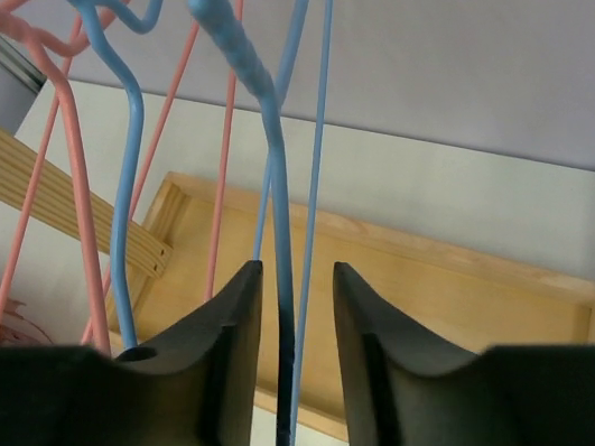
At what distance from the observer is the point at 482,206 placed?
56.7 centimetres

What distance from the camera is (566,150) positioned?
0.54 m

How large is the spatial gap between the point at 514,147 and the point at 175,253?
1.568 ft

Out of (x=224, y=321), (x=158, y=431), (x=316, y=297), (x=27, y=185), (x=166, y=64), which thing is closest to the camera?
(x=158, y=431)

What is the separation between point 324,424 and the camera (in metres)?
0.46

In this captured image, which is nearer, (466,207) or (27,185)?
(27,185)

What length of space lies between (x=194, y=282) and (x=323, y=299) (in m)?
0.17

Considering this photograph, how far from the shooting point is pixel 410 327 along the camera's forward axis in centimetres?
8.9

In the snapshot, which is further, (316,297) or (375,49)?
(316,297)

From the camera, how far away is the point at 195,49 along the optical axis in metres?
0.57

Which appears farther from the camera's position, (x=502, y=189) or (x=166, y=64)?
(x=166, y=64)

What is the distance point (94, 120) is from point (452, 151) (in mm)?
571

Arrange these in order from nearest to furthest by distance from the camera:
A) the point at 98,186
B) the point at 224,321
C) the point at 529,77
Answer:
1. the point at 224,321
2. the point at 529,77
3. the point at 98,186

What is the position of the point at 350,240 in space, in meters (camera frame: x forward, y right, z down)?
(0.565, 0.068, 0.022)

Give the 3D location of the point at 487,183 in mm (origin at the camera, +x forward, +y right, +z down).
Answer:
(577, 253, -53)

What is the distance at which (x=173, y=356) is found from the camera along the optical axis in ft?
0.23

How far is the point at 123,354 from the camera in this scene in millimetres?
74

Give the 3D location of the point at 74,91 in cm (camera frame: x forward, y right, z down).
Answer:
(75.7, -38.8, -22.9)

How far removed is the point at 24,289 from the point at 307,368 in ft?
1.41

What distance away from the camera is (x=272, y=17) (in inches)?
18.54

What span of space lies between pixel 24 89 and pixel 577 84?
862 millimetres

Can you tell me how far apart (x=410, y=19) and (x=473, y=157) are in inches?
9.53

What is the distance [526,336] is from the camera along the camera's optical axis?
50.0cm
